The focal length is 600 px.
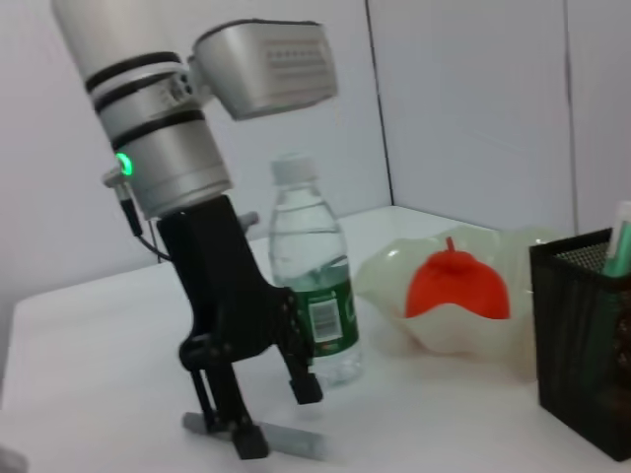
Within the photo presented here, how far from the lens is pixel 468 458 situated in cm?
35.7

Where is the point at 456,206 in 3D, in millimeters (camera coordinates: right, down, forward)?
(197, -46, 874)

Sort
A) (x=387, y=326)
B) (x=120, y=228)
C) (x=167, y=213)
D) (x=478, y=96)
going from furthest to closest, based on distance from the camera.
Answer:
(x=120, y=228) → (x=478, y=96) → (x=387, y=326) → (x=167, y=213)

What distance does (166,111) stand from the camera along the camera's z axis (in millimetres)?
315

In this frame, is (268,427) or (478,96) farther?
(478,96)

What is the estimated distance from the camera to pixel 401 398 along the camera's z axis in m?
0.432

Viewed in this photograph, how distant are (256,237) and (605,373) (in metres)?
0.689

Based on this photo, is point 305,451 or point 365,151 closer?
point 305,451

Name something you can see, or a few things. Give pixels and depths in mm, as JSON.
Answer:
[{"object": "bottle", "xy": [313, 285], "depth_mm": 436}, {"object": "orange", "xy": [455, 287], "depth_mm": 487}]

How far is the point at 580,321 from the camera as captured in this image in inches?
13.27

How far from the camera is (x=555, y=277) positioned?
1.139 feet

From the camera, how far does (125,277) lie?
845 millimetres

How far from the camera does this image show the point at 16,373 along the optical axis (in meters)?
0.579

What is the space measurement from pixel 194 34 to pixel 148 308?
1.348 feet

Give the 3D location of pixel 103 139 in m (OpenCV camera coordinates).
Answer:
(-0.309, -0.139, 0.849)

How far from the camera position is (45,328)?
0.689 m

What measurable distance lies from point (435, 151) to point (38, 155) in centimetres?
55.7

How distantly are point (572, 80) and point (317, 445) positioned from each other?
46.9cm
